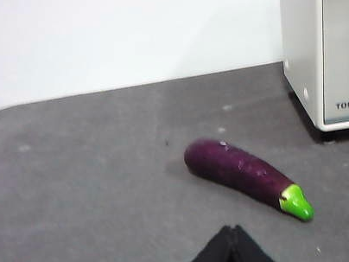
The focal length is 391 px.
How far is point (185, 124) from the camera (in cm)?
57.0
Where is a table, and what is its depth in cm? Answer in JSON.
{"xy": [78, 184], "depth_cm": 46.0}
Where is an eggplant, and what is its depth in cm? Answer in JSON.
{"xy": [246, 176], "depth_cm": 37.9}
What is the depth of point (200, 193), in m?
0.412
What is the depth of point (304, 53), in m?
0.456
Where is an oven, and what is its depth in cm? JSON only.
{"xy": [303, 37], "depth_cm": 44.8}
